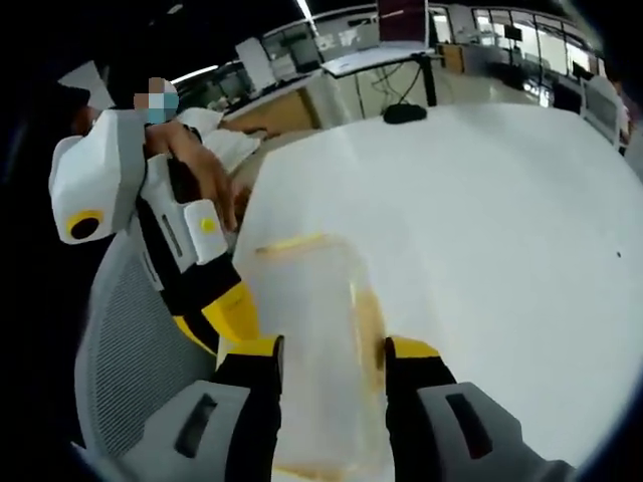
depth check: the container beyond the spot at pixel (436, 162)? Reply YES or NO.
Answer: NO.
Give me the range from the camera to the table @ (502, 221).
Answer: 7.3 inches.
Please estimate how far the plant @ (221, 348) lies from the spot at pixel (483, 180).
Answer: No plant in this image.
How far is the spot at pixel (268, 106) from where the picture was taken?
Answer: 57.1 inches.
